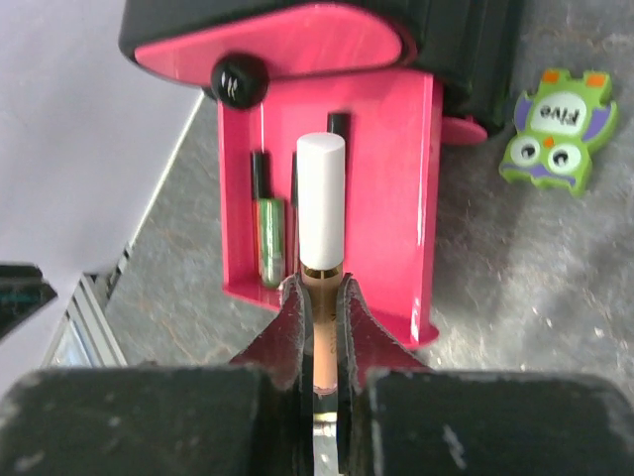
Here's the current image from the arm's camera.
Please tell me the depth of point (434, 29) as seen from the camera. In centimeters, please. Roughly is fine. That's 19 centimeters.
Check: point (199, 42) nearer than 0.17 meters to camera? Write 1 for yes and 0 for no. 0
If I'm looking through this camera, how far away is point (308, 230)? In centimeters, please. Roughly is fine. Maybe 12 centimeters.
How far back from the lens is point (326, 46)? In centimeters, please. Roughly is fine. Somewhere near 19 centimeters.
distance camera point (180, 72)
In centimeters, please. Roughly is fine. Depth: 27 centimeters.
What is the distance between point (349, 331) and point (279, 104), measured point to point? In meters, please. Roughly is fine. 0.26 meters or so.
